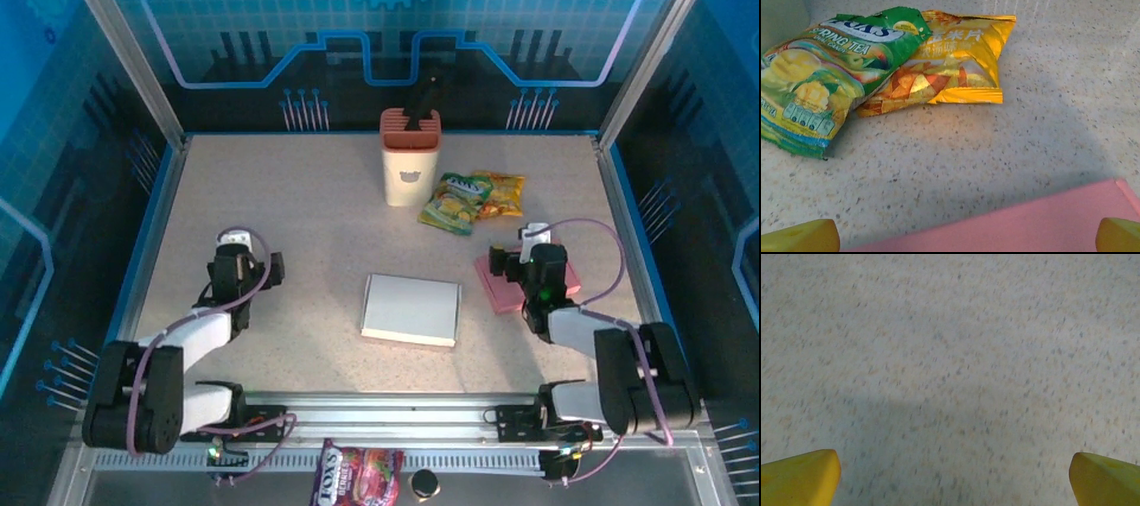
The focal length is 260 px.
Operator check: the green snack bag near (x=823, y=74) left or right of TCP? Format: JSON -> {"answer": "left"}
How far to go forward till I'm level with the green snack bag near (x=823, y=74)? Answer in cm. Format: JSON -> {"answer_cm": 12.7}
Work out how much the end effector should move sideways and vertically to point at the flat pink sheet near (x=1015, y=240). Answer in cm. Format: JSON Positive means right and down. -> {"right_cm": 2.6, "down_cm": 3.9}
